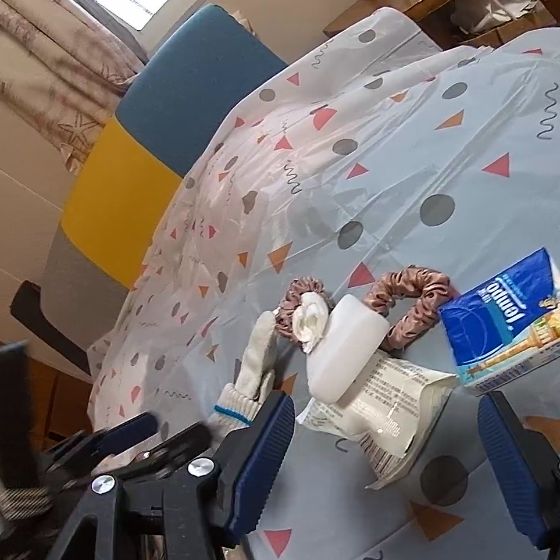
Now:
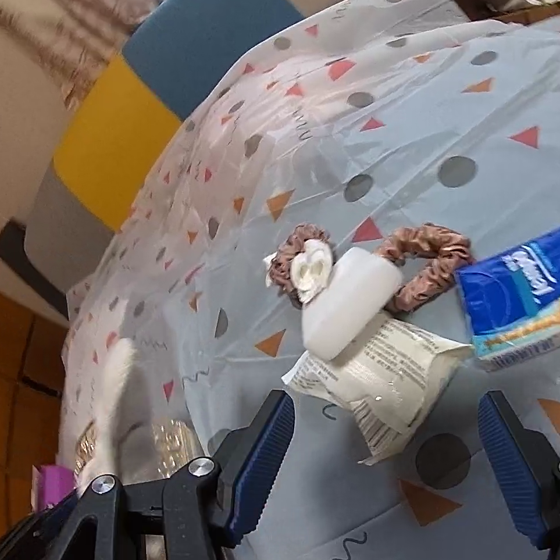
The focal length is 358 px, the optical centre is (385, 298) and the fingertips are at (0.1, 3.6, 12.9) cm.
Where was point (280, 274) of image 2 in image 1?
[283, 328]
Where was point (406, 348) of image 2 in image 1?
[399, 383]
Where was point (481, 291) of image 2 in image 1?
[460, 325]
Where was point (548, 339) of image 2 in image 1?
[525, 362]
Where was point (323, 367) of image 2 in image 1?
[329, 406]
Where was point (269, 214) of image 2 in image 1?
[272, 267]
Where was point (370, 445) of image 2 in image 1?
[377, 471]
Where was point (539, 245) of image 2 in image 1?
[510, 275]
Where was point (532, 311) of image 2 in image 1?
[507, 338]
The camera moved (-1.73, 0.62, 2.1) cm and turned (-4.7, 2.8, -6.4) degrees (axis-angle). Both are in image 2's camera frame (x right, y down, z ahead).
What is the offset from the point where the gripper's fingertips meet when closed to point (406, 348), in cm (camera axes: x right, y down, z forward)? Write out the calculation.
In image 1: (399, 383)
Lens distortion: small
Without the rotation = (399, 383) rotated by (4.7, -2.8, 6.4) degrees = (374, 353)
Shift in x = 374 − 406 = -32 px
Pixels from centre = 374 − 385 = -11 px
Depth = (focal length × move right − pixels from centre × move ahead) ÷ shift = (358 × (-1.73) − (-11) × 2.1) ÷ (-32) = (-619.34 − (-23.1)) ÷ (-32) = -596.24 ÷ (-32) = 18.6 cm
Right of the camera = (x − centre x) × depth ÷ focal length = (406 − 385) × 18.6 ÷ 358 = 1.1 cm
Down from the camera = (y − centre y) × depth ÷ focal length = (348 − 298) × 18.6 ÷ 358 = 2.6 cm
Offset = (right, down, depth) − fingertips = (1.1, 2.6, 18.6) − (0.1, 3.6, 12.9) = (1.0, -1.0, 5.7) cm
Between the fingers? no
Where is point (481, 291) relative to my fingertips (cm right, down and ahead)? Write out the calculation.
In image 1: (460, 325)
Lens distortion: small
Without the rotation = (460, 325) rotated by (4.7, -2.8, 6.4) degrees = (440, 303)
Shift in x = 440 − 481 = -41 px
Pixels from centre = 440 − 385 = 55 px
Depth = (focal length × move right − pixels from centre × move ahead) ÷ shift = (358 × (-1.73) − 55 × 2.1) ÷ (-41) = (-619.34 − 115.5) ÷ (-41) = -734.84 ÷ (-41) = 17.9 cm
Right of the camera = (x − centre x) × depth ÷ focal length = (481 − 385) × 17.9 ÷ 358 = 4.8 cm
Down from the camera = (y − centre y) × depth ÷ focal length = (291 − 298) × 17.9 ÷ 358 = -0.3 cm
Offset = (right, down, depth) − fingertips = (4.8, -0.3, 17.9) − (0.1, 3.6, 12.9) = (4.7, -3.9, 5.0) cm
Between the fingers? no
